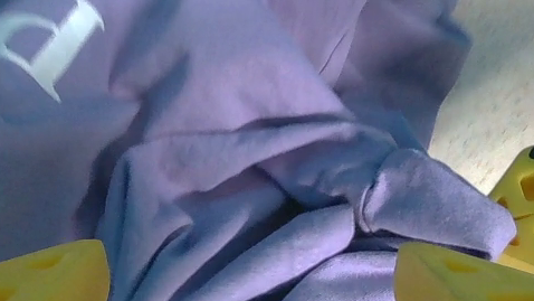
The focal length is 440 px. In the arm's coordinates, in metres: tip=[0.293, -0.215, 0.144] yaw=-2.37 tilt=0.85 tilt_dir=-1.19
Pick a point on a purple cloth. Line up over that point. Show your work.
Purple cloth: at (189, 60)
Going straight down, the gripper lands at: (178, 254)
Gap right in the picture ≈ 0.003 m
Gap up in the picture ≈ 0.074 m
Picture right, in the arm's axes = (cos(yaw), sin(yaw)) = (cos(-2.37), sin(-2.37)) = (-0.717, -0.697)
Picture up, in the arm's axes = (-sin(yaw), cos(yaw)) = (0.697, -0.717)
Move = gap right · picture right + gap up · picture up = 0.003 · (-0.717, -0.697) + 0.074 · (0.697, -0.717) = (0.049, -0.055) m
Target = tip + move = (0.293, -0.215) + (0.049, -0.055) = (0.342, -0.270) m
Length of the move = √(0.049² + (-0.055)²) = 0.074 m
Lined up to begin with (within 0.02 m)? 0.074 ≥ 0.02, so no
